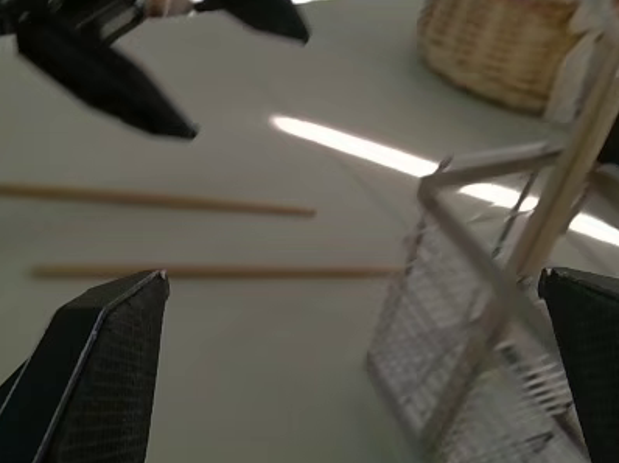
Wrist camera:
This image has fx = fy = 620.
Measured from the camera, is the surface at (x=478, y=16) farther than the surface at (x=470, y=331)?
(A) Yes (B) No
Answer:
A
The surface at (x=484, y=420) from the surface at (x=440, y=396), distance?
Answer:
21 mm.
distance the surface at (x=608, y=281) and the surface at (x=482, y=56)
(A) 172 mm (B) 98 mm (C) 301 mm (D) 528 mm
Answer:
D
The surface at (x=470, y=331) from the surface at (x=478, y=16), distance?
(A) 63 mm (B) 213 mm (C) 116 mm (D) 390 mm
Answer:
D
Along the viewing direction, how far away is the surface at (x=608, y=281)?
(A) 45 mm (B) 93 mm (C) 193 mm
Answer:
B
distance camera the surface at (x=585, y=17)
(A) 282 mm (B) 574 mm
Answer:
B
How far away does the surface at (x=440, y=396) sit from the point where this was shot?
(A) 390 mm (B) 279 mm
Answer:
B
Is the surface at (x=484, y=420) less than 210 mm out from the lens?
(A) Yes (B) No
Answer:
B
